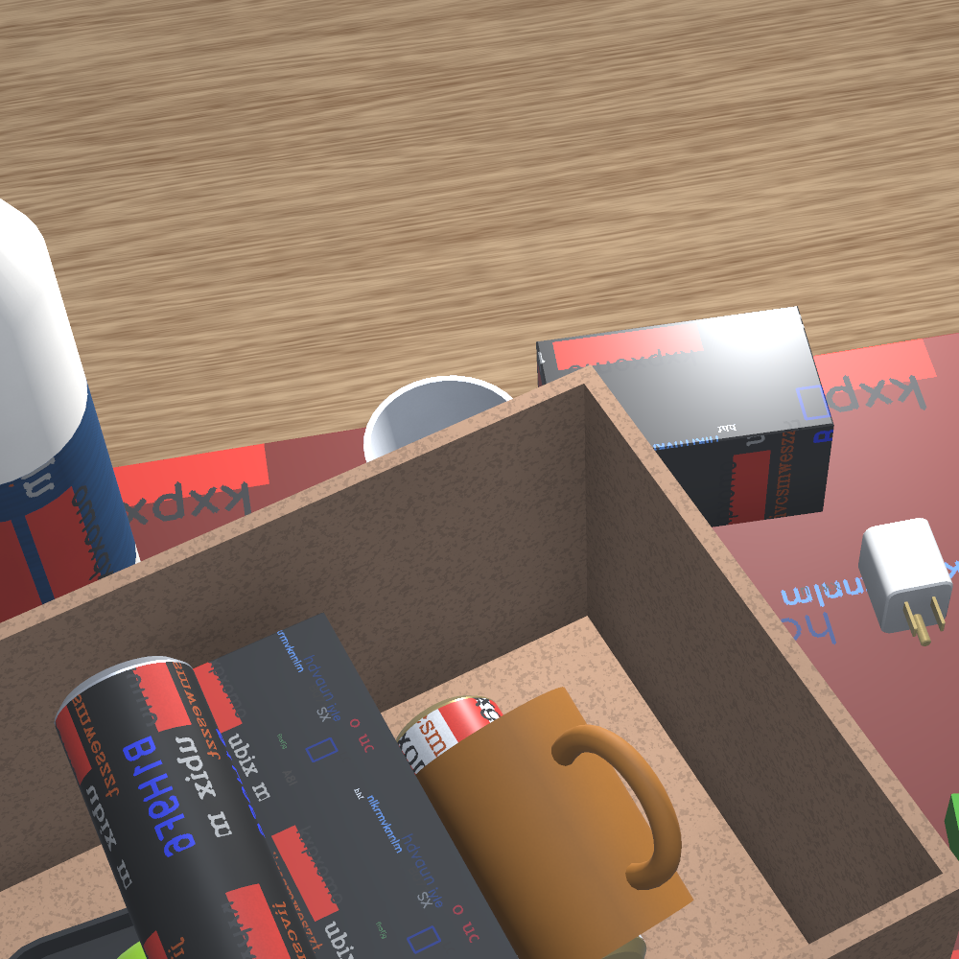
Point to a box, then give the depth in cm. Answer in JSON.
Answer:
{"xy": [718, 407], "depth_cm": 98.7}

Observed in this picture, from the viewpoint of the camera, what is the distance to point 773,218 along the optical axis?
6.888 ft

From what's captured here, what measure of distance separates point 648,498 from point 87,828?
282 mm

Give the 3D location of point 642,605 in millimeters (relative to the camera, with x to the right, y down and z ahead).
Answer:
(68, 53, 916)

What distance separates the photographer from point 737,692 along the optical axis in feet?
2.783

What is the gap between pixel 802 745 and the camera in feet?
2.644

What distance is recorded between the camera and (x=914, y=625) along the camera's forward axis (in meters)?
0.961

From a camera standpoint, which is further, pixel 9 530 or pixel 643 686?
pixel 643 686

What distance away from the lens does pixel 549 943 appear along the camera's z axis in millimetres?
786

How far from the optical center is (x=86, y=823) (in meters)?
0.922

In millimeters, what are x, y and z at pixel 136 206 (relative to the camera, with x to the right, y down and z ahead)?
(-338, -269, 2149)

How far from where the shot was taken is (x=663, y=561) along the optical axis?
86.6cm

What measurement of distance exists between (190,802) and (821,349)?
1338 mm

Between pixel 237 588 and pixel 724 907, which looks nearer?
pixel 237 588

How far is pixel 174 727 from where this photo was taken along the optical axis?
75.8 cm

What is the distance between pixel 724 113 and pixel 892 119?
16.7cm

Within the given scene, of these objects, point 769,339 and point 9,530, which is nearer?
point 9,530

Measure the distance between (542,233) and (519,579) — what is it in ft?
3.897

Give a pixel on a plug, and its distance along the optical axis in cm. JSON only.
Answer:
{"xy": [905, 577], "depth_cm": 96.6}
